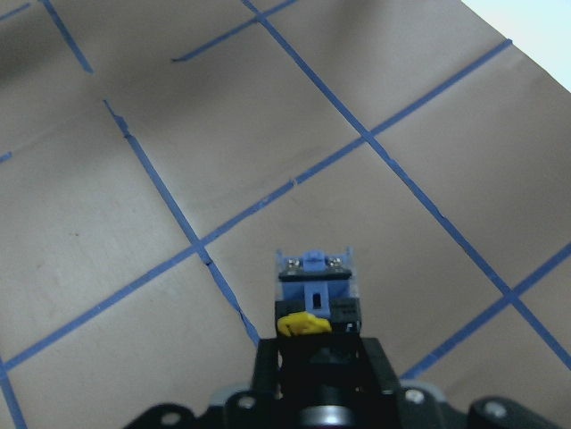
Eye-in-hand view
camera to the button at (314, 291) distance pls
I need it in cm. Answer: roughly 16.5 cm
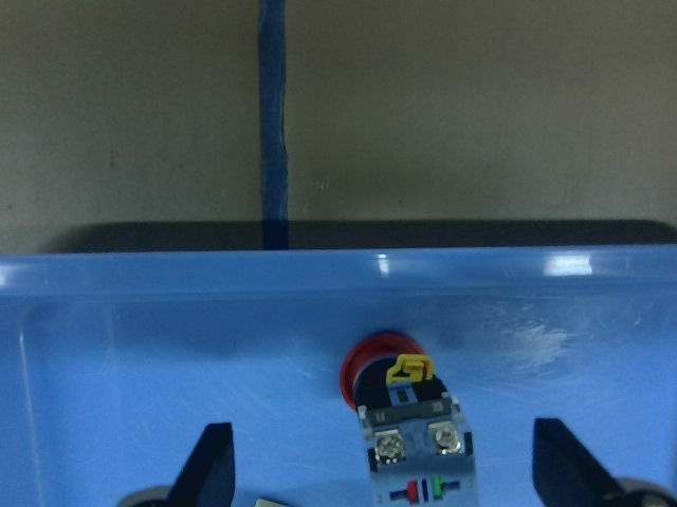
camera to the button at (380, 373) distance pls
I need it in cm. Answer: roughly 16.7 cm
